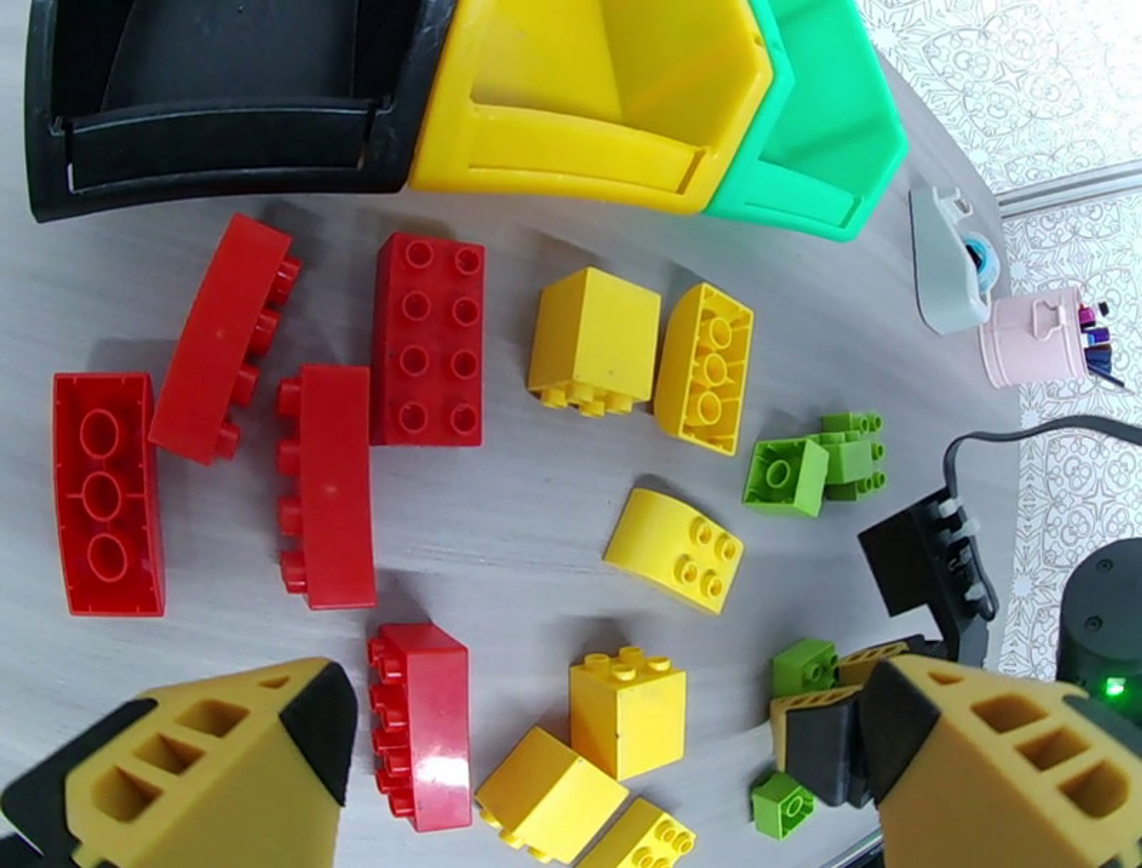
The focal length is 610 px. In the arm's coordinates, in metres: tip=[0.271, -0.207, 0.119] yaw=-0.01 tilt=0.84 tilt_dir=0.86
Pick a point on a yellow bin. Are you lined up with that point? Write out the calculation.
Yellow bin: at (615, 100)
Where the gripper would land, going straight down: (391, 607)
Gap right in the image: about 0.081 m
Gap up in the image: about 0.210 m
Image right, in the arm's axes = (cos(yaw), sin(yaw)) = (cos(-0.01), sin(-0.01)) = (1.000, -0.010)
Image up, in the arm's axes = (-sin(yaw), cos(yaw)) = (0.010, 1.000)
Move = gap right * image right + gap up * image up = 0.081 * (1.000, -0.010) + 0.210 * (0.010, 1.000) = (0.083, 0.209) m
Goal = tip + move = (0.271, -0.207) + (0.083, 0.209) = (0.354, 0.002) m
Length of the move = sqrt(0.083^2 + 0.209^2) = 0.225 m
Lined up (within 0.02 m)? 0.225 >= 0.02, so no
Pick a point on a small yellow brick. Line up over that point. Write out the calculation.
Small yellow brick: at (628, 697)
Where the gripper would land, going straight down: (391, 607)
Gap right in the image: about 0.072 m
Gap up in the image: about -0.033 m
Image right, in the arm's axes = (cos(yaw), sin(yaw)) = (cos(-0.01), sin(-0.01)) = (1.000, -0.010)
Image up, in the arm's axes = (-sin(yaw), cos(yaw)) = (0.010, 1.000)
Move = gap right * image right + gap up * image up = 0.072 * (1.000, -0.010) + (-0.033) * (0.010, 1.000) = (0.072, -0.034) m
Goal = tip + move = (0.271, -0.207) + (0.072, -0.034) = (0.343, -0.241) m
Length of the move = sqrt(0.072^2 + (-0.034)^2) = 0.080 m
Lined up already (within 0.02 m)? 0.080 >= 0.02, so no
